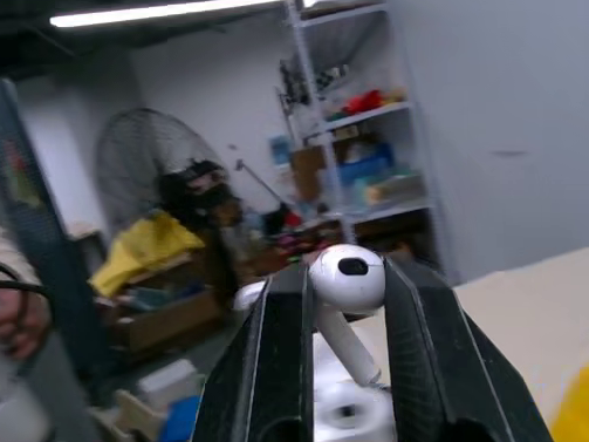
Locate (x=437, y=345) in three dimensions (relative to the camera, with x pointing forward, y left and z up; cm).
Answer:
(6.6, -2.1, -1.8)

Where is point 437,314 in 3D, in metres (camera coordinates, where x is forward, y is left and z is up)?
(0.071, -0.022, -0.014)

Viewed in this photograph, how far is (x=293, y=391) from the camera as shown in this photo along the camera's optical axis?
2.40 inches

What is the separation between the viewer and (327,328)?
0.127m

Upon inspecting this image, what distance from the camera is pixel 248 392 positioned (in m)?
0.062

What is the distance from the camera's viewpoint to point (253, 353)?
0.219ft

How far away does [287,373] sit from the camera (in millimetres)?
63

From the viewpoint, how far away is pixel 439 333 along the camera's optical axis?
0.068m

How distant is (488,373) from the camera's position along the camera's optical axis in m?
0.063

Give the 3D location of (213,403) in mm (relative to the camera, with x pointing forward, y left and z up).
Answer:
(61, 11, -24)

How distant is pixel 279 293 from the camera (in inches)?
3.06

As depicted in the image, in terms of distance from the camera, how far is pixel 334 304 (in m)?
0.100
